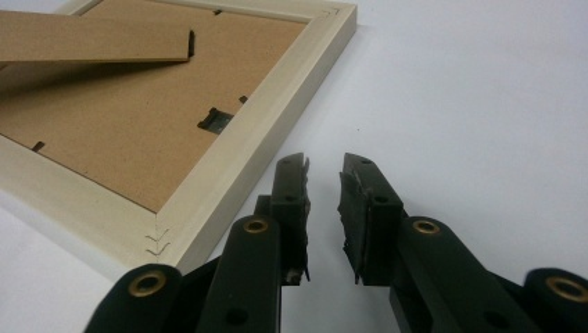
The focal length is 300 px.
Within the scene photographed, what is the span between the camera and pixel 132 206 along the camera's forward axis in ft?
0.430

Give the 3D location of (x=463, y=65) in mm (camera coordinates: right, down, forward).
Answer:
(103, -61, 181)

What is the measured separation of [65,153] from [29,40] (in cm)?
7.3

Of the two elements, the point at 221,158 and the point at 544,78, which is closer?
the point at 221,158

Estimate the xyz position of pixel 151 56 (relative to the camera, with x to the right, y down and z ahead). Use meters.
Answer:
(-0.088, -0.068, 0.187)

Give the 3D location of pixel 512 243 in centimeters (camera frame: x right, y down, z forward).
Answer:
(8.7, 3.1, 11.9)

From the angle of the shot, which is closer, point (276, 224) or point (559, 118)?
point (276, 224)

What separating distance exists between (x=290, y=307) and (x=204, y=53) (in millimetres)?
164

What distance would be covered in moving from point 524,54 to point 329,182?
0.146m

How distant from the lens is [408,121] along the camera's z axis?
162 mm

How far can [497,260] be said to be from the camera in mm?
117

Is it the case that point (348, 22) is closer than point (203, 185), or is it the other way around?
point (203, 185)

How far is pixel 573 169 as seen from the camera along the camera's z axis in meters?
0.133

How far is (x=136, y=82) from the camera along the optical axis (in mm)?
191

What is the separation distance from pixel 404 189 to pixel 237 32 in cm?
15.2

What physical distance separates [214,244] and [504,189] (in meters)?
0.126

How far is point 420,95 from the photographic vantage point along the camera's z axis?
0.172m

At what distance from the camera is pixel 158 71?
195 millimetres

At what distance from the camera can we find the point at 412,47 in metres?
0.198

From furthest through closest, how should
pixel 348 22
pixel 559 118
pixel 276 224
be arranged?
1. pixel 348 22
2. pixel 559 118
3. pixel 276 224

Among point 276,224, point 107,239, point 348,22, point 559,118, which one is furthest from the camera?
point 348,22

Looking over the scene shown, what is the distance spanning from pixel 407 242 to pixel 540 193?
10.2 cm

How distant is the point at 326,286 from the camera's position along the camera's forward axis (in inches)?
4.72
